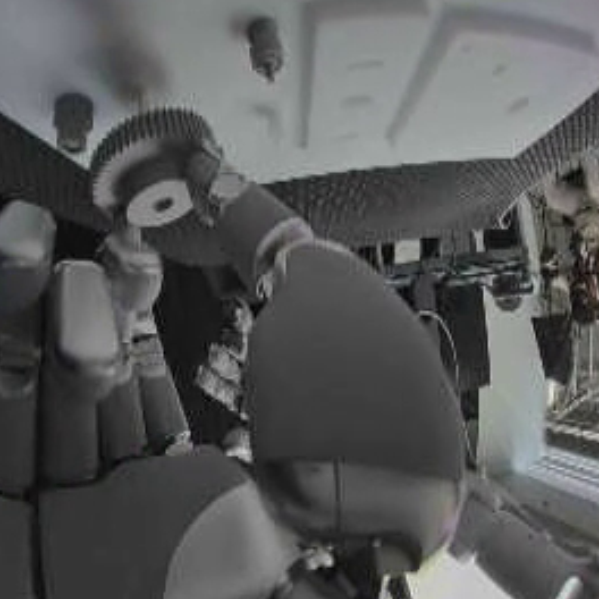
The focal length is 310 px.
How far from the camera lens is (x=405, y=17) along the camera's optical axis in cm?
10.3

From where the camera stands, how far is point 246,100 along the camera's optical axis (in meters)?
0.15

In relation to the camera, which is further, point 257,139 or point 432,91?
point 257,139

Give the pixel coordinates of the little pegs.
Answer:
(264,39)

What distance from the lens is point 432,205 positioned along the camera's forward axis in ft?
1.34

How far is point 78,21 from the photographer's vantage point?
0.07m

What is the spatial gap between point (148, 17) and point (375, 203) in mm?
326

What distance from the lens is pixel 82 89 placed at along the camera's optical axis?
10.4 centimetres

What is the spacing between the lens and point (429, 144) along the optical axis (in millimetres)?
227

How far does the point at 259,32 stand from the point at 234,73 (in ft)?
0.10

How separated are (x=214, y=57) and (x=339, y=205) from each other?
0.883ft

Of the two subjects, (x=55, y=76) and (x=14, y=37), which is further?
(x=55, y=76)

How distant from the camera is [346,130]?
7.51 inches

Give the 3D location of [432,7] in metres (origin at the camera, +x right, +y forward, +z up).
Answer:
(0.064, 0.105, 0.093)

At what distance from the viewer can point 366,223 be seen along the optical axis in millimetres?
469

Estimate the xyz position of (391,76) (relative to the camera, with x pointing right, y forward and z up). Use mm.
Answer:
(52, 140, 87)

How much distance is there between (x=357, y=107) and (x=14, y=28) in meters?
0.17

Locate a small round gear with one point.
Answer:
[153,169]

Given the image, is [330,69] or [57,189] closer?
[330,69]
